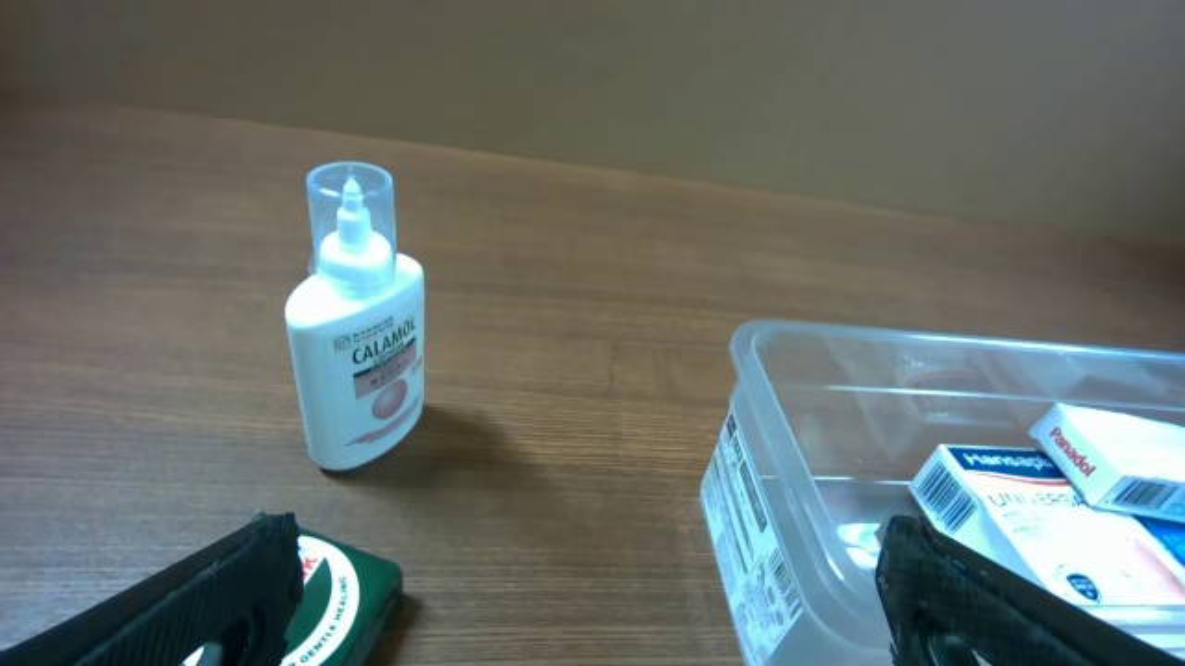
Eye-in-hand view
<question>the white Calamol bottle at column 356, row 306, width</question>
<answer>Probably around 5.5 cm.</answer>
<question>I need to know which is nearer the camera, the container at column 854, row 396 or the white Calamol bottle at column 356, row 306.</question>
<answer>That would be the white Calamol bottle.</answer>
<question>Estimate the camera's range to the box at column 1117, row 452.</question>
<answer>Its depth is about 27.3 cm.</answer>
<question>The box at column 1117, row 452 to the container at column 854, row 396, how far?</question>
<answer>They're about 11.9 cm apart.</answer>
